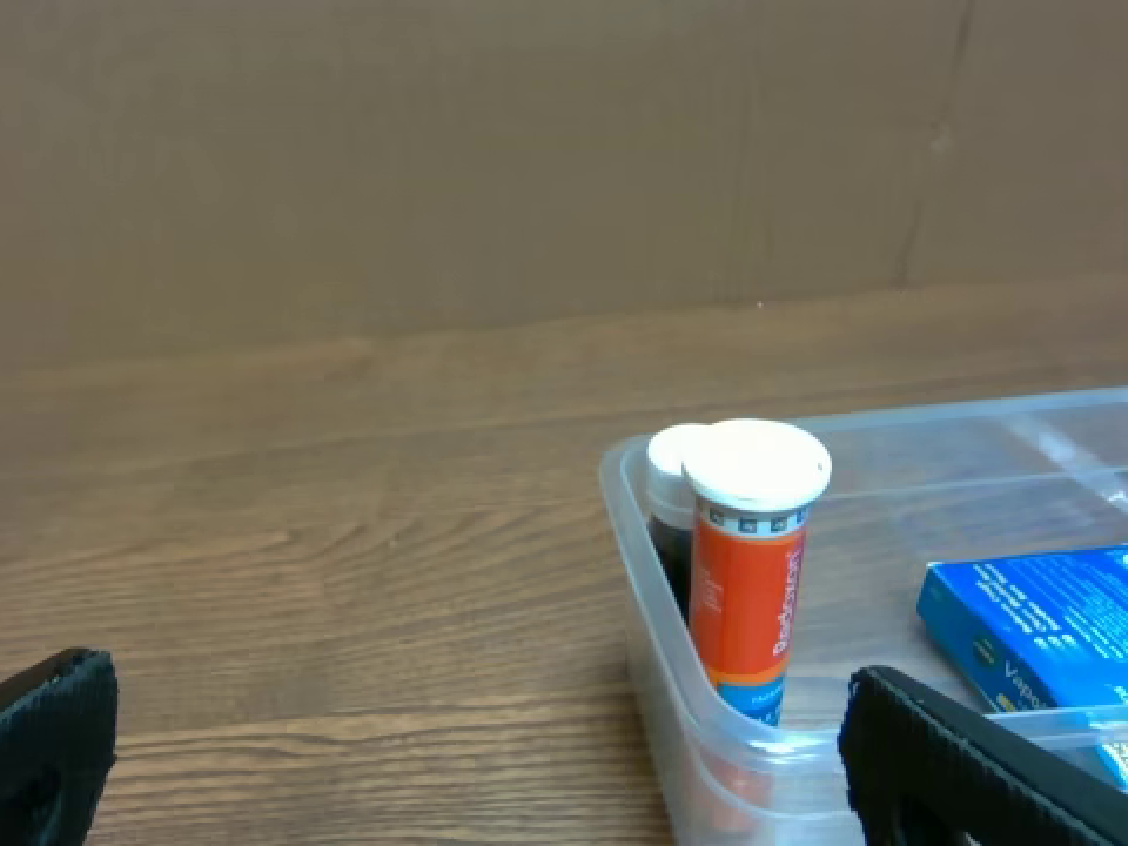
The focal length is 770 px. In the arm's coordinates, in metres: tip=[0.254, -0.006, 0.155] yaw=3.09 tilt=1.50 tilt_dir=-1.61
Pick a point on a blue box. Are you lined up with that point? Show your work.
Blue box: at (1072, 626)
Where the gripper would land, going straight down: below the image
Offset right in the image ≈ 0.195 m
Offset up in the image ≈ 0.125 m
Image right, in the arm's axes = (cos(yaw), sin(yaw)) = (cos(3.09), sin(3.09)) = (-0.999, 0.052)
Image up, in the arm's axes = (-sin(yaw), cos(yaw)) = (-0.052, -0.999)
Move = offset right * image right + offset up * image up = 0.195 * (-0.999, 0.052) + 0.125 * (-0.052, -0.999) = (-0.201, -0.115) m
Goal = tip + move = (0.254, -0.006) + (-0.201, -0.115) = (0.053, -0.121) m
Distance to move = sqrt((-0.201)^2 + (-0.115)^2) = 0.232 m
Lined up (within 0.02 m)? 0.232 >= 0.02, so no
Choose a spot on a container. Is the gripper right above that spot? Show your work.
Container: at (1004, 478)
Where the gripper would land, going straight down: below the image
Offset right in the image ≈ 0.188 m
Offset up in the image ≈ 0.168 m
Image right, in the arm's axes = (cos(yaw), sin(yaw)) = (cos(3.09), sin(3.09)) = (-0.999, 0.052)
Image up, in the arm's axes = (-sin(yaw), cos(yaw)) = (-0.052, -0.999)
Move = offset right * image right + offset up * image up = 0.188 * (-0.999, 0.052) + 0.168 * (-0.052, -0.999) = (-0.197, -0.158) m
Goal = tip + move = (0.254, -0.006) + (-0.197, -0.158) = (0.057, -0.164) m
Distance to move = sqrt((-0.197)^2 + (-0.158)^2) = 0.253 m
Lined up (within 0.02 m)? 0.253 >= 0.02, so no
